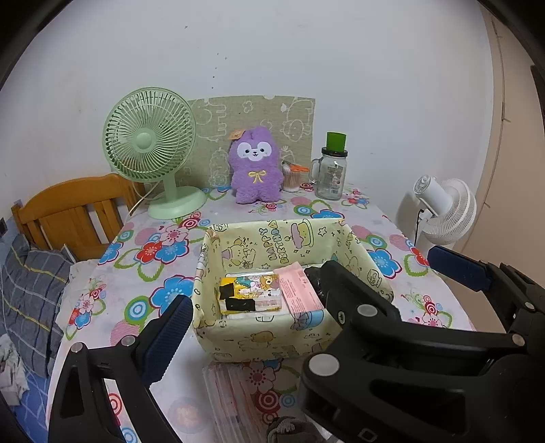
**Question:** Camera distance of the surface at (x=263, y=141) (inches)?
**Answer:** 20.8 in.

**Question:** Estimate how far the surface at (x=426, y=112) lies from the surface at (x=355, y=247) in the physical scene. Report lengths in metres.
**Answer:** About 0.773 m, straight-line.

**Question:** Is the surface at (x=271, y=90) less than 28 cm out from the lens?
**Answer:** nope

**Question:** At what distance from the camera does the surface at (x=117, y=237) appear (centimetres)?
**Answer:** I'd say 40.9 cm.

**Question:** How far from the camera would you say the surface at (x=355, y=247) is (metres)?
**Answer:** Maybe 0.253 m.

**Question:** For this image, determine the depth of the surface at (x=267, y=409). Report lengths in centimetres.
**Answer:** The depth is 16.9 cm.

